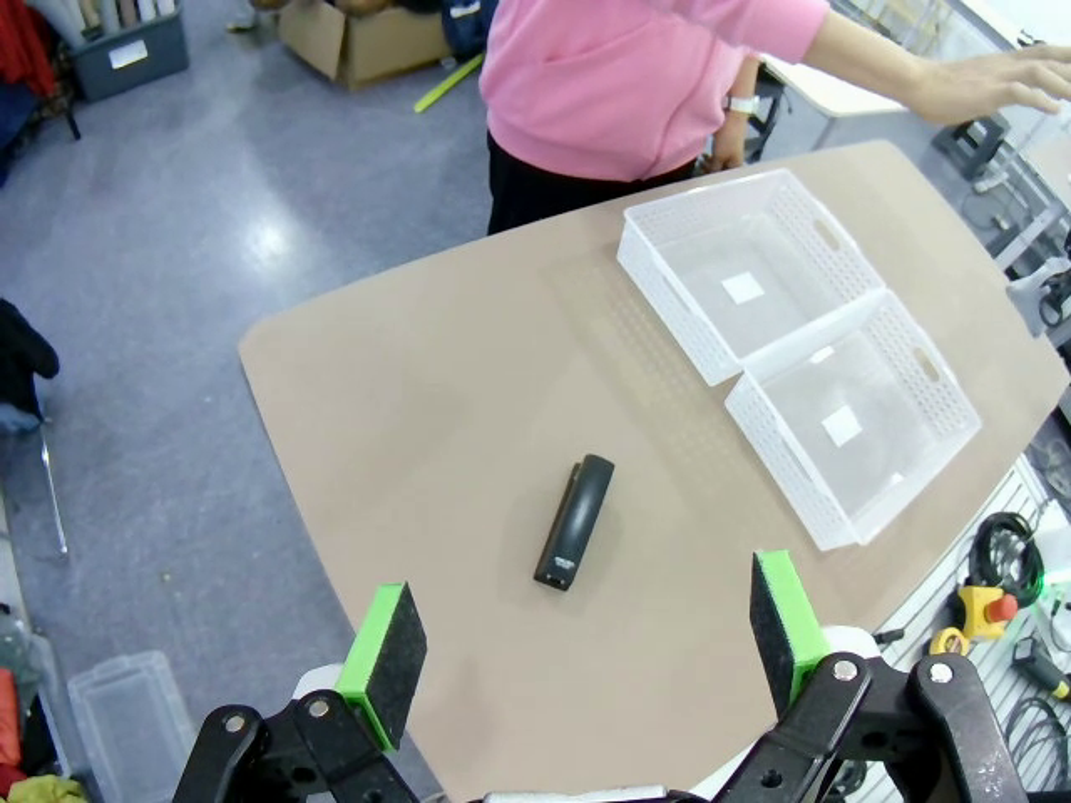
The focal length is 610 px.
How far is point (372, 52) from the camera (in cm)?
193.7
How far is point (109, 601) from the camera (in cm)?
117.8
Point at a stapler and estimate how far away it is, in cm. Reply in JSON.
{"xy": [573, 521], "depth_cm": 51.1}
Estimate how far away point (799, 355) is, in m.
0.657
